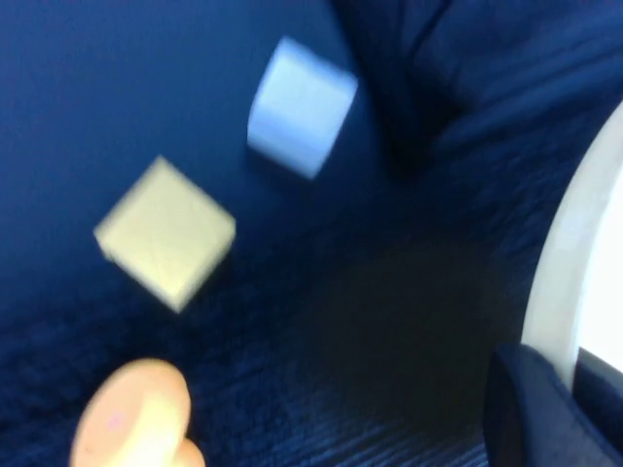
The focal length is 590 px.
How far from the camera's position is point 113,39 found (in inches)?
11.10

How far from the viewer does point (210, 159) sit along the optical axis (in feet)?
0.91

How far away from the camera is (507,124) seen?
0.30m

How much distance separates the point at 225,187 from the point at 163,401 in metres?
0.10

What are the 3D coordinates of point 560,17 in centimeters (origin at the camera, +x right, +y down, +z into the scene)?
(13.6, -12.2, 32.0)

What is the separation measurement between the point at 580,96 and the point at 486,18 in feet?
0.22

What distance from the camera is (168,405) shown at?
0.741 feet

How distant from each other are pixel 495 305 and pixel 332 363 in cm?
8.6

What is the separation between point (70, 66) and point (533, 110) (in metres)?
0.23

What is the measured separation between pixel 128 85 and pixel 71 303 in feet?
0.34

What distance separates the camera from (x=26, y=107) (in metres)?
0.27

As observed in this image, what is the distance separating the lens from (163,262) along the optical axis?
24.3 centimetres

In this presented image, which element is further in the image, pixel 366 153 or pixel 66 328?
pixel 366 153

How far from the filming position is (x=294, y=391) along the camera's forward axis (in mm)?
260

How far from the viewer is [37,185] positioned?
0.26m

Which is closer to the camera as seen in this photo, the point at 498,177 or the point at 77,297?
the point at 77,297

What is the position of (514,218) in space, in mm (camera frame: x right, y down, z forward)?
(104, -12, 299)

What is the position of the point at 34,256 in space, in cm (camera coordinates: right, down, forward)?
(-11.8, 0.6, 25.5)

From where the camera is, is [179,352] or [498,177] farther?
[498,177]

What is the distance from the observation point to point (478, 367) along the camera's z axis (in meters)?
0.28

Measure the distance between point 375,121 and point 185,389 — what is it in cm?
15.8
